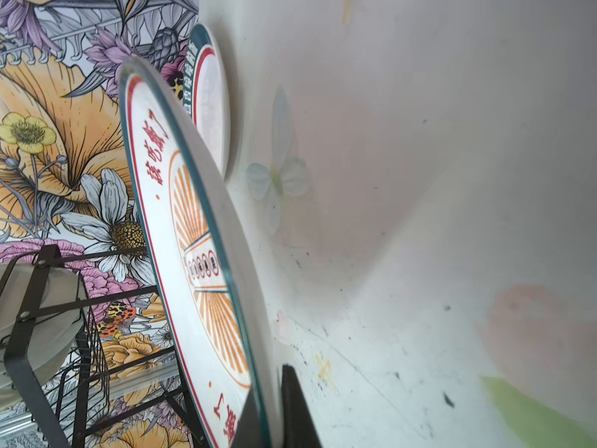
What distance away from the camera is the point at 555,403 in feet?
0.296

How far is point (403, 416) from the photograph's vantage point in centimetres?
13.8

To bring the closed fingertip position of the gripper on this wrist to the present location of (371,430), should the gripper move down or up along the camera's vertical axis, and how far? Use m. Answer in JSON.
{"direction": "down", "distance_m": 0.067}

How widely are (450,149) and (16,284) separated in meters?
0.474

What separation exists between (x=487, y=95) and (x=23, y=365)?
40.8cm

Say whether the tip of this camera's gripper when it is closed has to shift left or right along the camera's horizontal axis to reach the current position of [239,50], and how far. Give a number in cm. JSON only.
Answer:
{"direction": "left", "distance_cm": 5.1}

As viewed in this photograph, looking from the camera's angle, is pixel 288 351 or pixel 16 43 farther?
pixel 16 43

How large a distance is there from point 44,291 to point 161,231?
9.89 inches

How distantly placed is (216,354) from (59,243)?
53.2 cm

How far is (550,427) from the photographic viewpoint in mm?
92

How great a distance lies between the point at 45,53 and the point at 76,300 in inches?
12.53

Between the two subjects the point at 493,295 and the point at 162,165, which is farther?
the point at 162,165

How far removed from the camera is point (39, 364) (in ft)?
0.818

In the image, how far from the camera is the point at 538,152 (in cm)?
8.8

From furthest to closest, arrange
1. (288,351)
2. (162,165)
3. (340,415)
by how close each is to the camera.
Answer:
(288,351), (340,415), (162,165)

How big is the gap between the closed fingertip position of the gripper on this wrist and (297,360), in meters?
0.149

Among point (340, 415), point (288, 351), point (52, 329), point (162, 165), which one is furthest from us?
point (52, 329)

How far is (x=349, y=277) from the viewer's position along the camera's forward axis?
160 mm

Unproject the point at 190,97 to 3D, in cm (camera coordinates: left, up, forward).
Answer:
(17.0, 18.2, 38.2)

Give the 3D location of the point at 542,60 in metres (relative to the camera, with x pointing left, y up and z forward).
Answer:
(-0.072, 0.046, 0.086)

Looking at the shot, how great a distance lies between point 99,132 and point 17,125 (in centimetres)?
10.1

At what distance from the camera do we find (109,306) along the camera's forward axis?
0.621 m

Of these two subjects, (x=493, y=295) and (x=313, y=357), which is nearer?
(x=493, y=295)

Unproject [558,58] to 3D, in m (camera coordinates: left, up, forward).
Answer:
(-0.074, 0.045, 0.083)

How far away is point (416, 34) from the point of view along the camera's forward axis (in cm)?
11.5

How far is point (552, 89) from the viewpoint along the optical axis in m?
0.085

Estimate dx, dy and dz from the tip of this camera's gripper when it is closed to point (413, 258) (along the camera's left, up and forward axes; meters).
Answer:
(-0.064, 0.039, 0.033)
